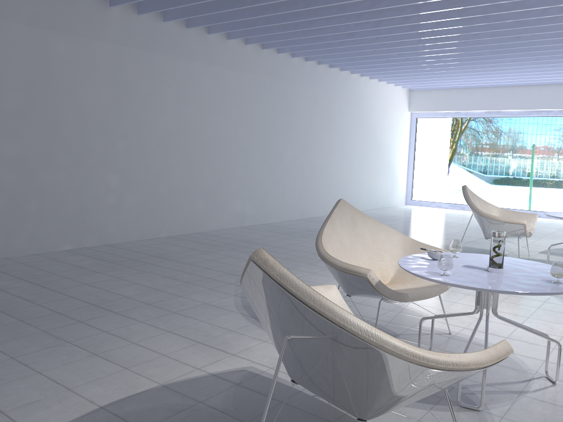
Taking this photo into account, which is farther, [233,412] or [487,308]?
[487,308]

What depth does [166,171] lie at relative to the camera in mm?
6154

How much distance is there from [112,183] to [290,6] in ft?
8.53

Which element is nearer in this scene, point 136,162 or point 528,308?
point 528,308

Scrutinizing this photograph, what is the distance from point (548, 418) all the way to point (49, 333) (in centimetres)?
249

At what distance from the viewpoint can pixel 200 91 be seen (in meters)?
6.45

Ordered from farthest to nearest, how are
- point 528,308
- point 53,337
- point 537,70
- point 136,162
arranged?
point 537,70
point 136,162
point 528,308
point 53,337

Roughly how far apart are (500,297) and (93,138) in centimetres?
407

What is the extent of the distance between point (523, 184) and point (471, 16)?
738cm

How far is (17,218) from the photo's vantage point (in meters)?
4.82

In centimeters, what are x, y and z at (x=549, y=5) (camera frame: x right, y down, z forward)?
(243, -188, 480)

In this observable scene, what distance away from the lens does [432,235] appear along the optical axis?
7166mm

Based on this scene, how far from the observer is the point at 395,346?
1.44 metres

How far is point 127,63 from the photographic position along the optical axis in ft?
18.3

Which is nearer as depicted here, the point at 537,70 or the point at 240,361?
the point at 240,361

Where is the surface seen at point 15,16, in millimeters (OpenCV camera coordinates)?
(-2351, -1718, 4629)

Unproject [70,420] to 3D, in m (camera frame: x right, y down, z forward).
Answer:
(-0.80, 0.80, 2.00)

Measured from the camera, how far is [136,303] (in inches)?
139

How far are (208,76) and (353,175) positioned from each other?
395 centimetres

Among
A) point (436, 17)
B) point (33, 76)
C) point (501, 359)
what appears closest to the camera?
point (501, 359)

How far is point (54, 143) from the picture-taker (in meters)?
5.03

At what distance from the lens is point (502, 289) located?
6.89ft

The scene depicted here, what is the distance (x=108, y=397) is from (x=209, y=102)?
16.1 ft
